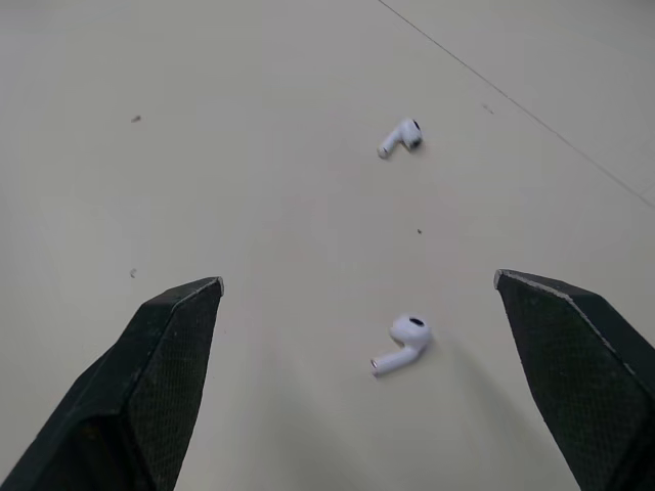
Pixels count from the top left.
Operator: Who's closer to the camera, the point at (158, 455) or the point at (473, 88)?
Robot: the point at (158, 455)
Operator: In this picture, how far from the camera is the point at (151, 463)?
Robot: about 0.062 m
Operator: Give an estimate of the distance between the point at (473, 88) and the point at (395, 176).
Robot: about 0.104 m
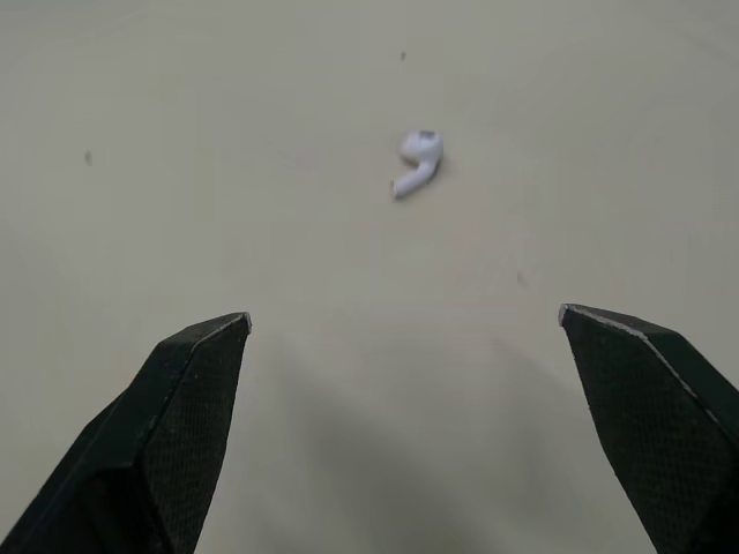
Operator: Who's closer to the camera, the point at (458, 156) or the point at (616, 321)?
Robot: the point at (616, 321)
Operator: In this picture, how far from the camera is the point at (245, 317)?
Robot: about 0.101 m
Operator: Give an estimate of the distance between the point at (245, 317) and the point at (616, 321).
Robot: about 0.076 m
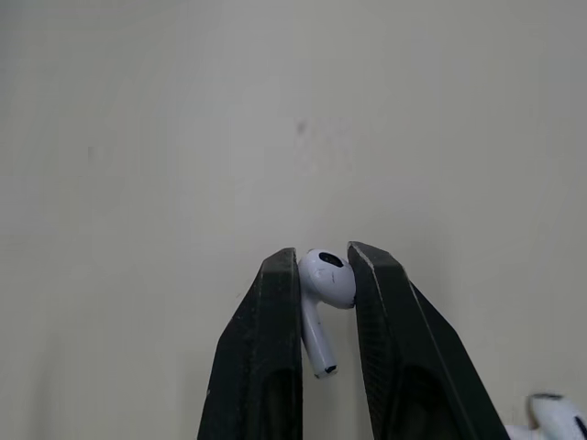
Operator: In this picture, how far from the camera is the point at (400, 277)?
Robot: about 0.076 m
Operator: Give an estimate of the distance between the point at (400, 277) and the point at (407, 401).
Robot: about 0.024 m
